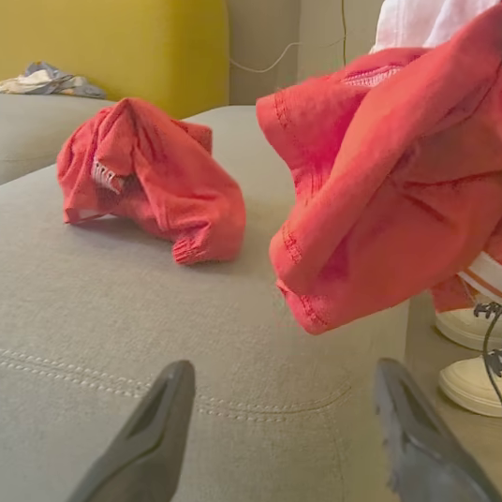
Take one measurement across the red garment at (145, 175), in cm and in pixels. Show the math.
Real size ≈ 17.0 cm
Opposite edges: (64, 146), (245, 212)
Size in pixels = √((245 - 64)² + (212 - 146)²) = 193 px
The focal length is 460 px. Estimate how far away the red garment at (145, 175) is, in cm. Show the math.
Distance = focal length × real size / size in pixels = 460 × 17.0 / 193 = 40.5 cm
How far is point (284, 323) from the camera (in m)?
0.360
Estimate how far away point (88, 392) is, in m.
0.323
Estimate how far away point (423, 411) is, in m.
0.087
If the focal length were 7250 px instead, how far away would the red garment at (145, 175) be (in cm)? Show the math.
Distance = focal length × real size / size in pixels = 7250 × 17.0 / 193 = 638.6 cm
